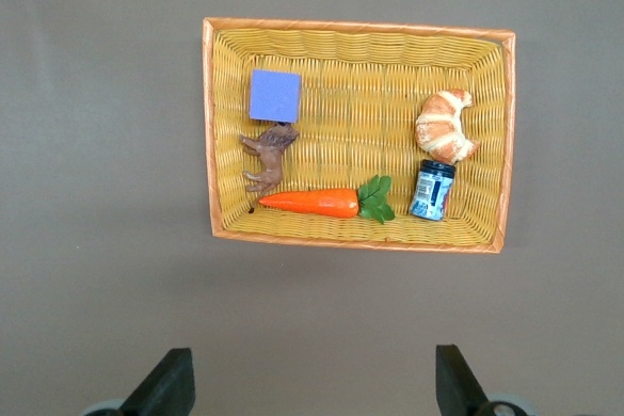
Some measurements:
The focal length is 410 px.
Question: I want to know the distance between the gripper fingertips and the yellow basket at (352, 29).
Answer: It's 44.1 cm.

